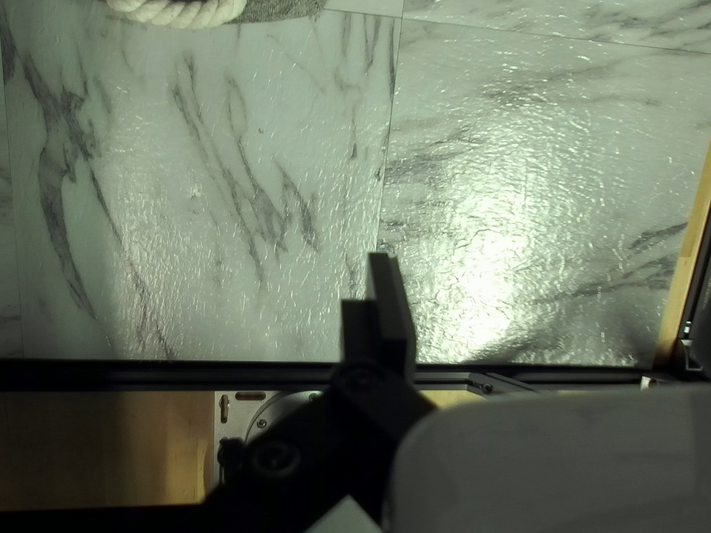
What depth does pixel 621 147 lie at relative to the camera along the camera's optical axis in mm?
521

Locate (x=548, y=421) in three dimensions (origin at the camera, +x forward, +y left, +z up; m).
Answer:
(0.073, -0.026, -0.021)

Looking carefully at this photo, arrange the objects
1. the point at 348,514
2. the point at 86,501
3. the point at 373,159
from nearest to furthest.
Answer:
the point at 348,514
the point at 373,159
the point at 86,501

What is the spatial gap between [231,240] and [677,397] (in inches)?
16.77

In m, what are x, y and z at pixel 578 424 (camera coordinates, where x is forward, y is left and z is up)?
(0.073, -0.029, -0.021)

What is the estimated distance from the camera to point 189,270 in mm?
472

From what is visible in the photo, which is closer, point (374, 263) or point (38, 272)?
point (374, 263)

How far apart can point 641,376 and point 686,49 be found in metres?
0.323

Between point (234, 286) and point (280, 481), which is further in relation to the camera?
point (234, 286)

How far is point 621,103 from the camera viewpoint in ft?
1.673

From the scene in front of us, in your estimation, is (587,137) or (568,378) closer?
(587,137)

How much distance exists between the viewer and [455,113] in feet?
1.583

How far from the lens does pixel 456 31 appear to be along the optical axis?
46.4 cm

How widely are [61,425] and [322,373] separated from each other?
0.250 m

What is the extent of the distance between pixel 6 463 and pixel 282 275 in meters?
0.316

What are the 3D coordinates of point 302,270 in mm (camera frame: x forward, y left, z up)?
(493, 49, -3)

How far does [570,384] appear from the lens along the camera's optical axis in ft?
1.868

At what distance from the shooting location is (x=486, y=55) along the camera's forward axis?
0.475 metres

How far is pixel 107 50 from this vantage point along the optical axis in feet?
1.353

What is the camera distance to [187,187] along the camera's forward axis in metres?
0.453

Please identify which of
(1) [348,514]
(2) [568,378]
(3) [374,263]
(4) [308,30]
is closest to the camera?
(3) [374,263]

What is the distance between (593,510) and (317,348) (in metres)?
0.462

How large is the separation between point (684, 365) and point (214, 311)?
19.43 inches
